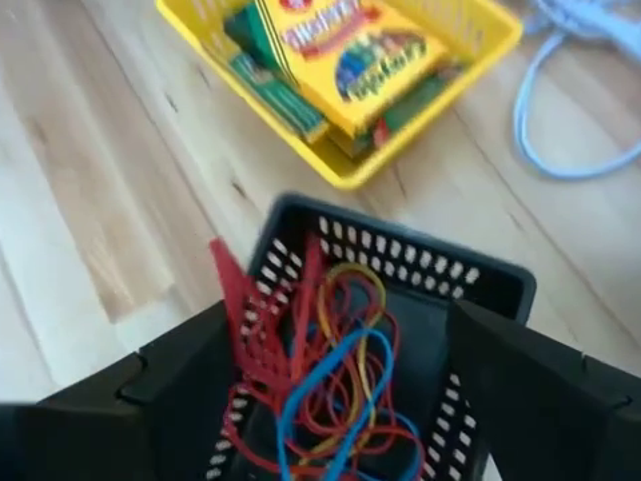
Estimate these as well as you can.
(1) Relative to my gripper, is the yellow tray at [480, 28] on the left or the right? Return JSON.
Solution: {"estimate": "right"}
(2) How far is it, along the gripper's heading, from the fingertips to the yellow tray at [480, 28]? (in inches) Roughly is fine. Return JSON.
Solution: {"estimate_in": 5}
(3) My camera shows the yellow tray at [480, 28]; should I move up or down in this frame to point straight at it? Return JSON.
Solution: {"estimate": "up"}
